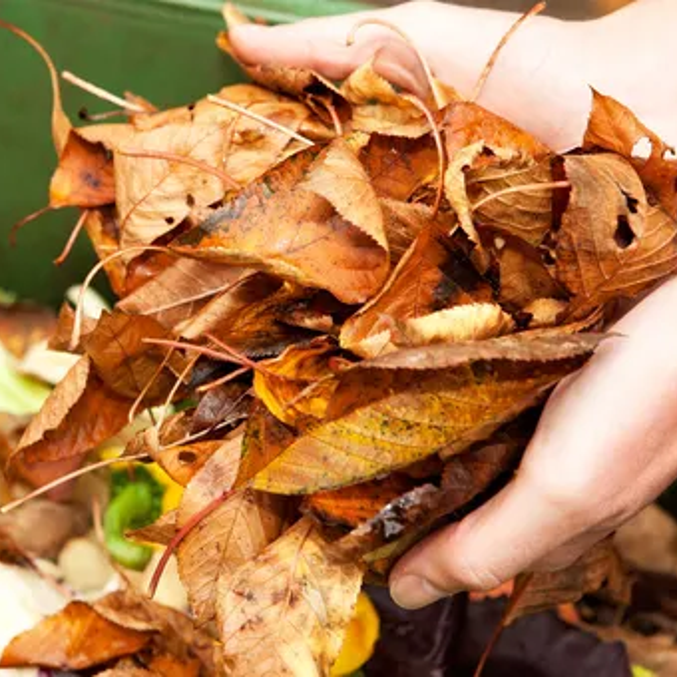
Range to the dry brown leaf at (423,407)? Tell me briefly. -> Looks like 420 mm.
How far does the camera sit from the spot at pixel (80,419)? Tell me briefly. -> 481 mm.
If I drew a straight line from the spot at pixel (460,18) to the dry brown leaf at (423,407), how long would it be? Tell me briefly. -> It comes to 214 mm.
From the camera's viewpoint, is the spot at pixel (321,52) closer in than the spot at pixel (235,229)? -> no
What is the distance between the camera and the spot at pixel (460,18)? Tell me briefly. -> It's roughly 582 mm from the lens.
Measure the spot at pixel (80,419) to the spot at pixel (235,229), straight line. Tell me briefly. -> I'd say 81 mm.
